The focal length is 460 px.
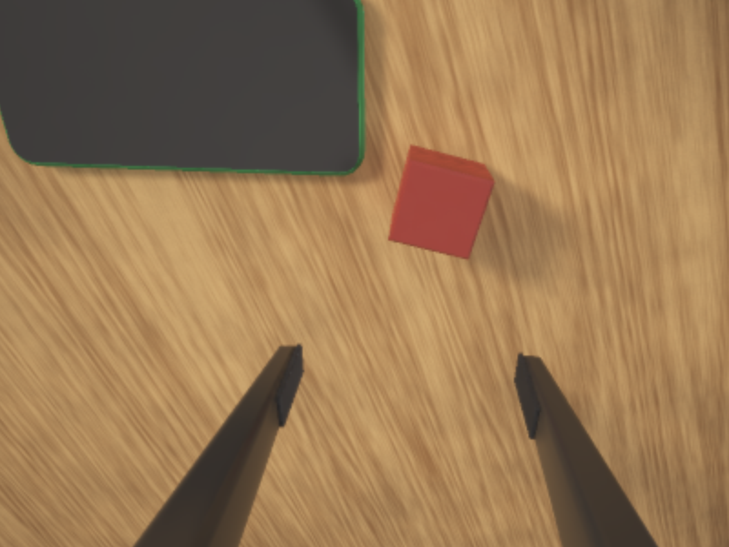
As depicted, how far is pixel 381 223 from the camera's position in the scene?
22.0 cm

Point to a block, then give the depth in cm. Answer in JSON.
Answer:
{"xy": [440, 203], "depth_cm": 17.7}

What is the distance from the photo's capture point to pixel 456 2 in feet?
0.575

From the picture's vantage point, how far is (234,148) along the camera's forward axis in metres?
0.203

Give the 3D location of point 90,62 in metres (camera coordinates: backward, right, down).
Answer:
(-0.194, -0.111, -0.086)

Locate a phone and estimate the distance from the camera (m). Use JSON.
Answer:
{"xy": [175, 72], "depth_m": 0.192}

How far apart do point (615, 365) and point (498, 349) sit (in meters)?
0.064

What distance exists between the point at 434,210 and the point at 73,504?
315mm

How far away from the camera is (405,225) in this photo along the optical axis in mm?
183

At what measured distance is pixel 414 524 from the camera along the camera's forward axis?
0.309m

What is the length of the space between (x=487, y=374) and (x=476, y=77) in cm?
15.4

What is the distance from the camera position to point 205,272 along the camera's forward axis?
0.242 meters

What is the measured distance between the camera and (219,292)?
0.807ft

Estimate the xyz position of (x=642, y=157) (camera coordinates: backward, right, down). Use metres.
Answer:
(-0.193, 0.124, -0.052)

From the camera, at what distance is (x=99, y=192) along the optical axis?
0.228 metres

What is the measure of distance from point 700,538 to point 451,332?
0.228 metres
